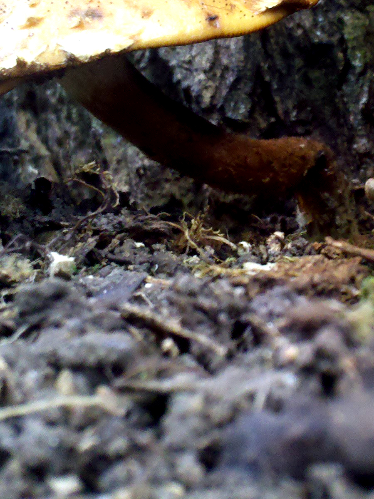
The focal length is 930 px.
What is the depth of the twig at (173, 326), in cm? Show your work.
Opposite edges: (120, 307), (227, 350)
Physical span ≈ 1.7 cm
Apparent span = √((227 - 120)² + (350 - 307)²) = 115 px
Distance from the camera = focal length × physical span / apparent span = 930 × 1.7 / 115 = 13.7 cm
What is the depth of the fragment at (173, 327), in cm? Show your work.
Opposite edges: (120, 307), (226, 350)
Physical span ≈ 1.7 cm
Apparent span = √((226 - 120)² + (350 - 307)²) = 114 px
Distance from the camera = focal length × physical span / apparent span = 930 × 1.7 / 114 = 13.9 cm
